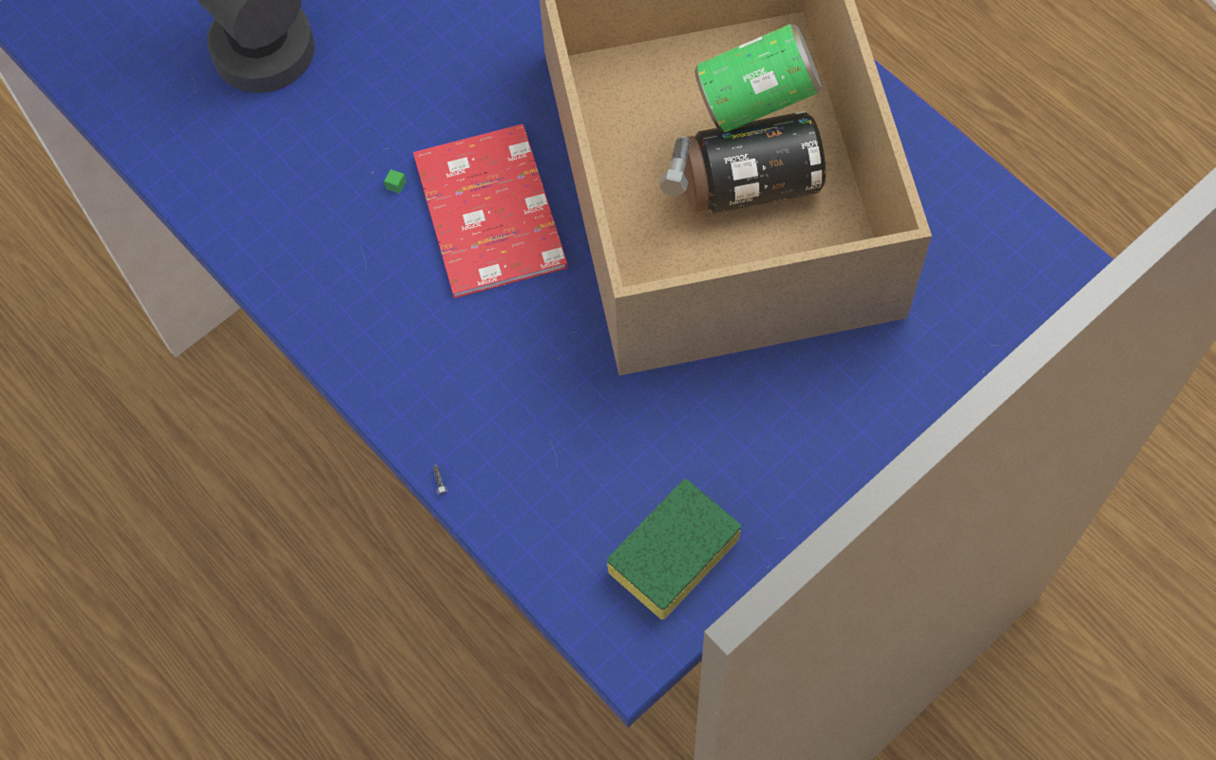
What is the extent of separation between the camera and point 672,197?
178.4cm

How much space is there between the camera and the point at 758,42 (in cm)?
167.1

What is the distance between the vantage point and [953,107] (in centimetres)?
287.1

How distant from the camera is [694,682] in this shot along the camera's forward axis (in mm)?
2472

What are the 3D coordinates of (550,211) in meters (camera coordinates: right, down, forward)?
(-0.060, -0.177, 1.772)

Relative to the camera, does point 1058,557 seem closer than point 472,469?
No

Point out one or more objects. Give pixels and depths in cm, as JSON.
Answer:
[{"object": "sponge", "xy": [674, 548], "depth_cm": 158.6}, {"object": "can", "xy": [757, 78], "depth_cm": 166.0}]

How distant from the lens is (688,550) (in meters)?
1.585

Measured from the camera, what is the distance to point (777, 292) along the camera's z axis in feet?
5.268

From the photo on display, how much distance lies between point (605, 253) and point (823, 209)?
31.2 centimetres

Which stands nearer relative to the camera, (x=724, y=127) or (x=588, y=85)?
(x=724, y=127)

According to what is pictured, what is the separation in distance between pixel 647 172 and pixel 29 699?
1326mm

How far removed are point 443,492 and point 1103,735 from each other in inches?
48.55

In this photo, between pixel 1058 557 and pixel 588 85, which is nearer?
pixel 588 85

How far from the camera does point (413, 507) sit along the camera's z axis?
2.598 metres

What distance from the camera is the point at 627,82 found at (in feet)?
6.056

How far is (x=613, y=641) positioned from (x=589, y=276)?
389mm

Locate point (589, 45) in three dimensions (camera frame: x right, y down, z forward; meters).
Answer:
(-0.020, -0.367, 1.853)
